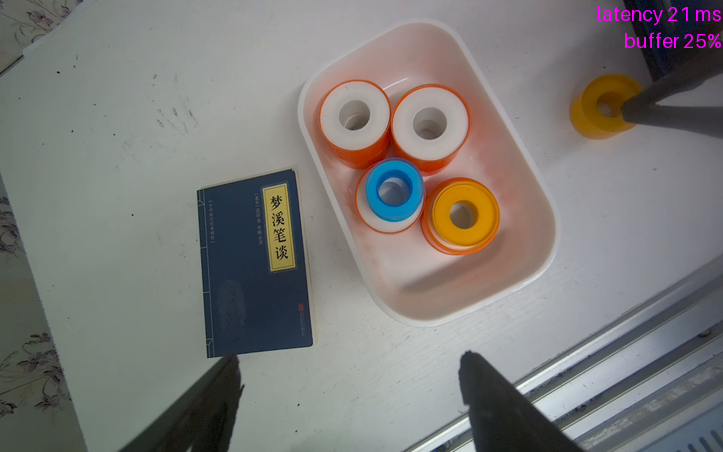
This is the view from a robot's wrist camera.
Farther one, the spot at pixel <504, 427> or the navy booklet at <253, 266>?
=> The navy booklet at <253, 266>.
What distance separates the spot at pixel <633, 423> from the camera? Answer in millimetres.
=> 227mm.
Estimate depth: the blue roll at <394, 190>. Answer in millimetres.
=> 255mm.
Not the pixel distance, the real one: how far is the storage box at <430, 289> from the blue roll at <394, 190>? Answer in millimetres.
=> 103mm.
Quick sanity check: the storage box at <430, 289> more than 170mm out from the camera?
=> Yes.
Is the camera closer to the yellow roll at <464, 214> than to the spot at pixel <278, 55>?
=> Yes.
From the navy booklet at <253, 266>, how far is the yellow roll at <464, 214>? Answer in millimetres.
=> 234mm.
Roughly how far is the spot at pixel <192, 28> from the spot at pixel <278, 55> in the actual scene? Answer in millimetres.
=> 140mm.
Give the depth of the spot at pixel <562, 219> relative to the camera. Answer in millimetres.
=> 255mm.
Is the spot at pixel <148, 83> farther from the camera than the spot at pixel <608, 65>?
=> Yes.
